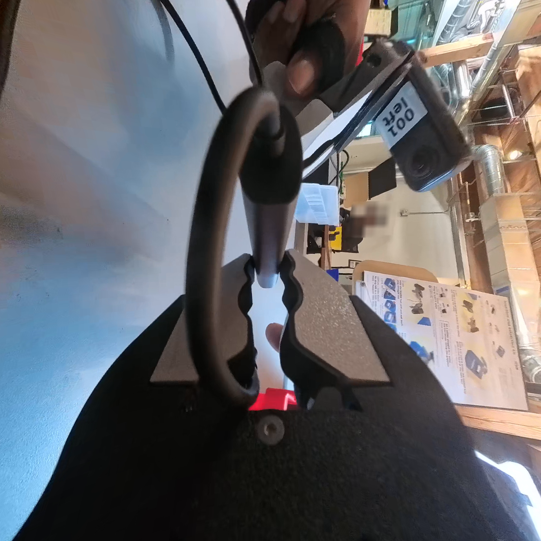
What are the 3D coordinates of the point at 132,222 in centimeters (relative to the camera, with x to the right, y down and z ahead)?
(-7.5, -2.6, 12.4)

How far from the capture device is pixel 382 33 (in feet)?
7.308

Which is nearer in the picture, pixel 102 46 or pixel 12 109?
pixel 12 109

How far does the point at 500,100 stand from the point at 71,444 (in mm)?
5834

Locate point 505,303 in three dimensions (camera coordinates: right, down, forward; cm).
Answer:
(65.3, 9.2, 63.0)

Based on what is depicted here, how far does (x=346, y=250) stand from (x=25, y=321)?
8.454 feet

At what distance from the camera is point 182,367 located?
0.218ft

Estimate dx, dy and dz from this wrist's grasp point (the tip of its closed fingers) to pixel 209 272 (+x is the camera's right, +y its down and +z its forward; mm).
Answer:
(-10, 9, -103)

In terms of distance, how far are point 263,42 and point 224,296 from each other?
17.7 centimetres

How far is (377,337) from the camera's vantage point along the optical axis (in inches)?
2.98

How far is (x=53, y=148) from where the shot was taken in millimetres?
89

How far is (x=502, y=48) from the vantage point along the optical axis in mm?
2865

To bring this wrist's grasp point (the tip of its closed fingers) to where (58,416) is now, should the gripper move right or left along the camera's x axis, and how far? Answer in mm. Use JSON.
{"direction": "left", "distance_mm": 86}

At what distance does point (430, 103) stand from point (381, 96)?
2.02 inches

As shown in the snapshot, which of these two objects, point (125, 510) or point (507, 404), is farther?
point (507, 404)

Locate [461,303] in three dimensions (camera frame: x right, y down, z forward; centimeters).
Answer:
(50.0, 8.8, 59.6)

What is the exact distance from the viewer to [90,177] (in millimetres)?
103

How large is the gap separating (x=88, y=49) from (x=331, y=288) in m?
0.151

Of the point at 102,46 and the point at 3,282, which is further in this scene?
the point at 102,46

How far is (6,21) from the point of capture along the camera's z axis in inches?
2.96

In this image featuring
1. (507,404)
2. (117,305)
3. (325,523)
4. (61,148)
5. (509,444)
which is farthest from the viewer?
(509,444)

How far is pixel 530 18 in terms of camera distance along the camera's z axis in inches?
101.57

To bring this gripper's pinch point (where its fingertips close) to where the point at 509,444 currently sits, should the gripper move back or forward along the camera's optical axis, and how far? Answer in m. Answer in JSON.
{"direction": "forward", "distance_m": 2.087}

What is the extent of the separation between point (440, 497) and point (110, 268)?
13.7cm

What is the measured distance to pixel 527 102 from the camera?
2904 millimetres

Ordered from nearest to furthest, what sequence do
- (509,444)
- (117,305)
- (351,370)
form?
(351,370) → (117,305) → (509,444)

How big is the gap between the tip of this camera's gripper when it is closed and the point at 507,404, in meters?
0.769
